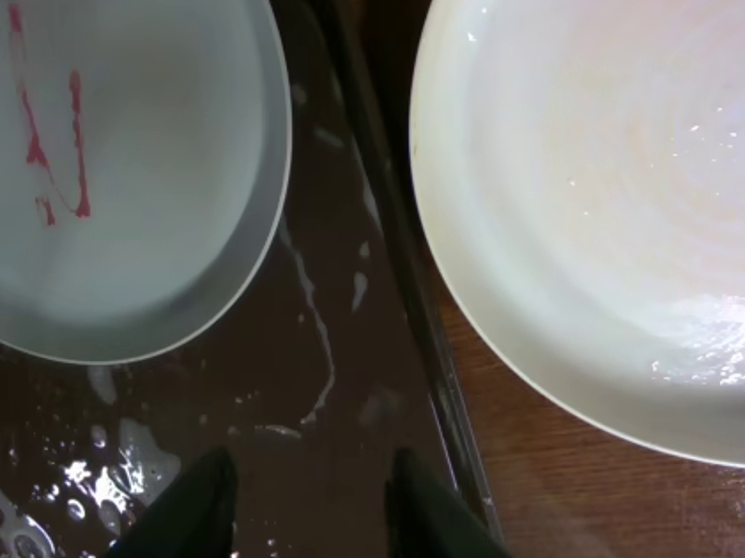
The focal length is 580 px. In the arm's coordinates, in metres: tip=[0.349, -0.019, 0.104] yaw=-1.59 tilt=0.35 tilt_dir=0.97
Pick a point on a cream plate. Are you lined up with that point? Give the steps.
Cream plate: pixel (666, 178)
Going straight down, the gripper lands at: (402, 293)
Offset right in the image: about 0.075 m
Offset up in the image: about 0.041 m
Image right, in the arm's axes = (cos(yaw), sin(yaw)) = (cos(-1.59), sin(-1.59)) = (-0.019, -1.000)
Image up, in the arm's axes = (-sin(yaw), cos(yaw)) = (1.000, -0.019)
Move = offset right * image right + offset up * image up = 0.075 * (-0.019, -1.000) + 0.041 * (1.000, -0.019) = (0.040, -0.076) m
New position = tip + move = (0.349, -0.019) + (0.040, -0.076) = (0.389, -0.095) m
Distance to move = sqrt(0.040^2 + (-0.076)^2) = 0.086 m
Lined up (within 0.02 m)? 0.086 >= 0.02, so no
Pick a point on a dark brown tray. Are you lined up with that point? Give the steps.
Dark brown tray: pixel (190, 426)
Going straight down, the gripper lands at: (402, 293)
Offset right in the image: about -0.086 m
Offset up in the image: about -0.067 m
Image right, in the arm's axes = (cos(yaw), sin(yaw)) = (cos(-1.59), sin(-1.59)) = (-0.019, -1.000)
Image up, in the arm's axes = (-sin(yaw), cos(yaw)) = (1.000, -0.019)
Move = offset right * image right + offset up * image up = -0.086 * (-0.019, -1.000) + (-0.067) * (1.000, -0.019) = (-0.065, 0.087) m
New position = tip + move = (0.349, -0.019) + (-0.065, 0.087) = (0.284, 0.068) m
Distance to move = sqrt((-0.065)^2 + 0.087^2) = 0.109 m
Lined up (within 0.02 m)? 0.109 >= 0.02, so no
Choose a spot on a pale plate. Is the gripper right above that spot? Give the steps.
Pale plate: pixel (38, 142)
Going straight down, the gripper lands at: (402, 293)
Offset right in the image: about -0.138 m
Offset up in the image: about 0.049 m
Image right, in the arm's axes = (cos(yaw), sin(yaw)) = (cos(-1.59), sin(-1.59)) = (-0.019, -1.000)
Image up, in the arm's axes = (-sin(yaw), cos(yaw)) = (1.000, -0.019)
Move = offset right * image right + offset up * image up = -0.138 * (-0.019, -1.000) + 0.049 * (1.000, -0.019) = (0.052, 0.137) m
New position = tip + move = (0.349, -0.019) + (0.052, 0.137) = (0.401, 0.118) m
Distance to move = sqrt(0.052^2 + 0.137^2) = 0.147 m
Lined up (within 0.02 m)? 0.147 >= 0.02, so no
